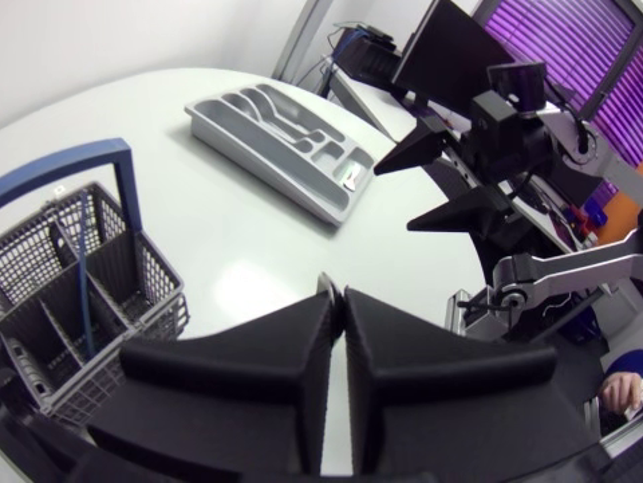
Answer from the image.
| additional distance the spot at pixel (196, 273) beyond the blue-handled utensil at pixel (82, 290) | 17 centimeters |
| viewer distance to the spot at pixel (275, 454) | 3 centimeters |
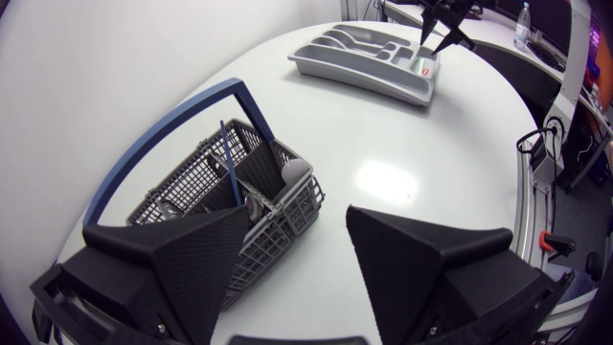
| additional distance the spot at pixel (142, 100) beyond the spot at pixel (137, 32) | 11 centimeters |
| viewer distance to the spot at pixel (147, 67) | 48 centimeters |
